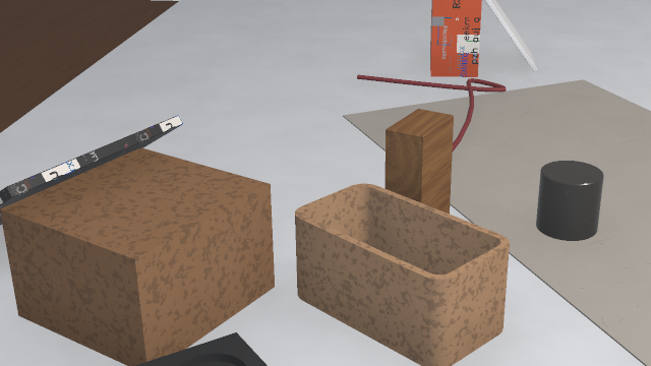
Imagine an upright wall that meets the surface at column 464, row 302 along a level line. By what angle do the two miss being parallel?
~0 deg
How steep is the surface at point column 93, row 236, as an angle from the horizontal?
~0 deg
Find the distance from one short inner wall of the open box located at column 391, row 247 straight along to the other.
~105 millimetres
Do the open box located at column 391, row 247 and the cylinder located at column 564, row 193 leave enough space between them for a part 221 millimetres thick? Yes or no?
no
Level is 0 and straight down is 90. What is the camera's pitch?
~24 deg
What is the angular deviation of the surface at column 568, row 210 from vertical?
~0 deg
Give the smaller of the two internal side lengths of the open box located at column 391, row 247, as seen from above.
~54 millimetres
